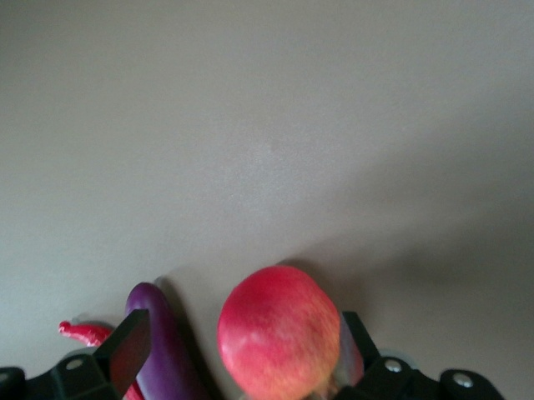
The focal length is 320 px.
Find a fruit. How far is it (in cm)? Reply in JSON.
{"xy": [279, 334], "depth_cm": 16.4}
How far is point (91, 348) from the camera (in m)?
0.292
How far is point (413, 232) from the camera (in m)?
0.206
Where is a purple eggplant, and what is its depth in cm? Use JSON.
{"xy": [163, 351], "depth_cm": 23.2}
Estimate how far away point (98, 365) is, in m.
0.109
